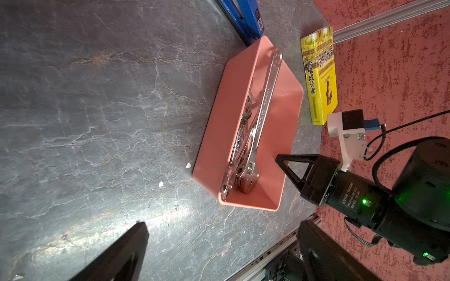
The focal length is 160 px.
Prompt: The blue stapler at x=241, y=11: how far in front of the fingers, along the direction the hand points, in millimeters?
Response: Around 283 mm.

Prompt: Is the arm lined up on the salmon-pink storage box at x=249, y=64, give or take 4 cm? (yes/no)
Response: No.

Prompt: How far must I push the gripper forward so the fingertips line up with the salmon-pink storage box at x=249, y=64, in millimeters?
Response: Around 184 mm.

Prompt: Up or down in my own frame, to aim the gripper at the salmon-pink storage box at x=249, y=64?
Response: Up.

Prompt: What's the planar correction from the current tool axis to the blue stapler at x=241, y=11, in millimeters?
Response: Right by 32 mm, up by 152 mm.

